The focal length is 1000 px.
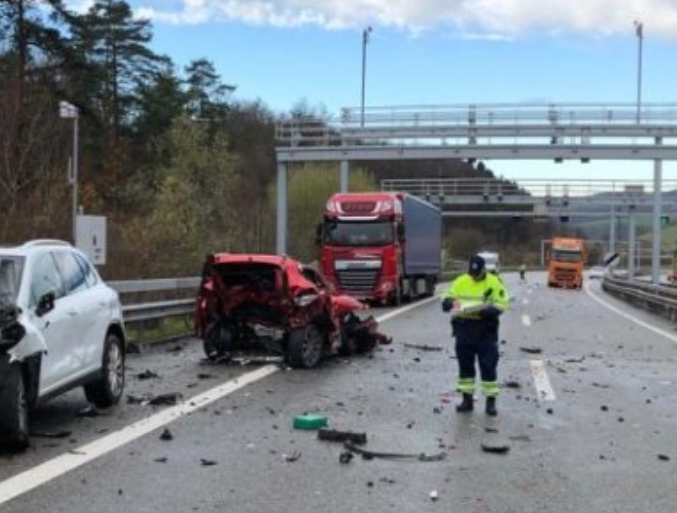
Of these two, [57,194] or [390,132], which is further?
[390,132]

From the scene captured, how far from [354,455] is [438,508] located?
1740mm

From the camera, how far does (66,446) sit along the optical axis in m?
8.37

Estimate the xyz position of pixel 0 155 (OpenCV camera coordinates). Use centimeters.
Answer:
(-984, -296, 2913)

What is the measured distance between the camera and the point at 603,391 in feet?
41.1

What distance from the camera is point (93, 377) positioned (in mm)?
10056

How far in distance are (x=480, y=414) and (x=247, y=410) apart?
241cm

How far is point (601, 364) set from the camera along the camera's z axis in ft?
52.0

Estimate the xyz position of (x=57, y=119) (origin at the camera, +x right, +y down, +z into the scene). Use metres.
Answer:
(-10.53, -5.14, 37.42)

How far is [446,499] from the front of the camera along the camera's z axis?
6746 millimetres

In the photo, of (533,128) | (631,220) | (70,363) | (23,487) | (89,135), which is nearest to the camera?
(23,487)

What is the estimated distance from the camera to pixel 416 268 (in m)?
36.3

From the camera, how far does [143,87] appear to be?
60662 mm

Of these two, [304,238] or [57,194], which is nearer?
[57,194]

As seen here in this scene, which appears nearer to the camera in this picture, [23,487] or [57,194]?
[23,487]

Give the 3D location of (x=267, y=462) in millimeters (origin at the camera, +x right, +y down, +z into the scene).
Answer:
(-557, 1614, 7886)

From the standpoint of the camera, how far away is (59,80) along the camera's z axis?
42.6 m

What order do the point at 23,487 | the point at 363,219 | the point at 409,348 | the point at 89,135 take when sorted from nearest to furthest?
the point at 23,487, the point at 409,348, the point at 363,219, the point at 89,135

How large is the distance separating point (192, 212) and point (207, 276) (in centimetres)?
2058

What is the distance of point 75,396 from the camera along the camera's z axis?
11.3 meters

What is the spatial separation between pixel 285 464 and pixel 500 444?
6.64 ft

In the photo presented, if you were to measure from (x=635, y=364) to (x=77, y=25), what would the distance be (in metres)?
33.9

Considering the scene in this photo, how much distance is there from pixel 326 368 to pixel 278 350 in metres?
0.81
